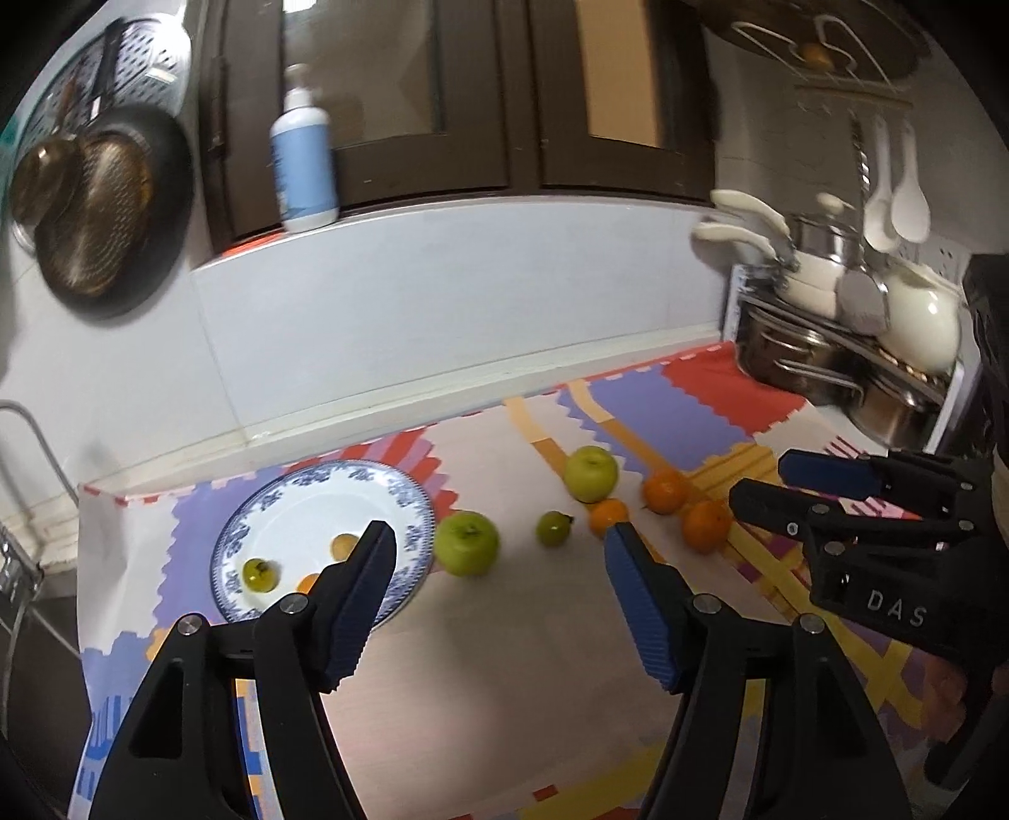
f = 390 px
An arrow drawn on the photo from the green fruit at x=467, y=542 to the small orange at x=667, y=488 points which way horizontally, left or right?
(1) left
(2) right

(2)

If the robot finishes with the small orange at x=667, y=488 and moves on to the green fruit at x=467, y=542, is its sideways motion in the image to the right or left?
(1) left
(2) right

(1)

Splitting the image down the middle and listing items per half, on which half's list, left or right, does the plate at x=289, y=525 appear?
(1) left
(2) right

(1)

